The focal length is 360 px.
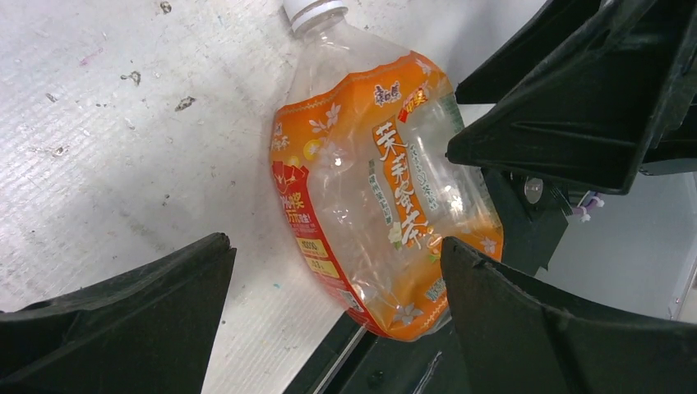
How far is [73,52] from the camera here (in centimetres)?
15.0

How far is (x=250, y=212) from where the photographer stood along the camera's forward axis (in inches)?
7.74

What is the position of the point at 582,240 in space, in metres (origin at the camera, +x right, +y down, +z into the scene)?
(0.273, 0.045, 0.409)

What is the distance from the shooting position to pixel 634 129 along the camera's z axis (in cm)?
14.6

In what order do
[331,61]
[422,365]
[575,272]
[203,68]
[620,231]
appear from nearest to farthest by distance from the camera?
[203,68] → [331,61] → [422,365] → [575,272] → [620,231]

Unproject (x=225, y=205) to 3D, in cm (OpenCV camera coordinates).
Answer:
(-6.4, 0.2, 18.9)

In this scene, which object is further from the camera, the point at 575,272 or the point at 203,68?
the point at 575,272

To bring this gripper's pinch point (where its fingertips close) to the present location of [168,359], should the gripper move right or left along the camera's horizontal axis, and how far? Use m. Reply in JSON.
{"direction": "left", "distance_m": 0.044}

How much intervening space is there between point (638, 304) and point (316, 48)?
23.51 inches

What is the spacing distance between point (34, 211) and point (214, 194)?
7.3cm

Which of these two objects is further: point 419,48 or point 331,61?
point 419,48

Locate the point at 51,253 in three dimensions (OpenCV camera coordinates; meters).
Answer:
(-0.127, 0.022, 0.151)

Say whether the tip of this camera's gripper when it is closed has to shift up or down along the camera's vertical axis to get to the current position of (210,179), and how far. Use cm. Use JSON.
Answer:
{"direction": "up", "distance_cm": 2.8}

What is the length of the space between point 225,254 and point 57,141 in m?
0.088

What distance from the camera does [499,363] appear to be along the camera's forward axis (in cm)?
9.1

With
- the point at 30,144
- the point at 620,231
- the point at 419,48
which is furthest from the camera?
the point at 620,231

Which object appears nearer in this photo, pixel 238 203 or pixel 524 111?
pixel 524 111

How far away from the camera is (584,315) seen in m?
0.067

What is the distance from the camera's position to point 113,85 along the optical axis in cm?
15.8

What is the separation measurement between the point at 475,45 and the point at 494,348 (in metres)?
0.260

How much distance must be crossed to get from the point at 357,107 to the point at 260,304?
0.122 m

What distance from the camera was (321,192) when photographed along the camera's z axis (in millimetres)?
170

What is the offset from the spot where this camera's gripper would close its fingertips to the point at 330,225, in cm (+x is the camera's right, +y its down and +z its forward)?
(-0.3, -0.5, 2.3)

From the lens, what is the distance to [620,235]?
0.466 meters

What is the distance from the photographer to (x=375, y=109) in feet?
0.569

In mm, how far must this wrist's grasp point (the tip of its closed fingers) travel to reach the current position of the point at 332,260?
32

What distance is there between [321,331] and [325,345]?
0.035ft
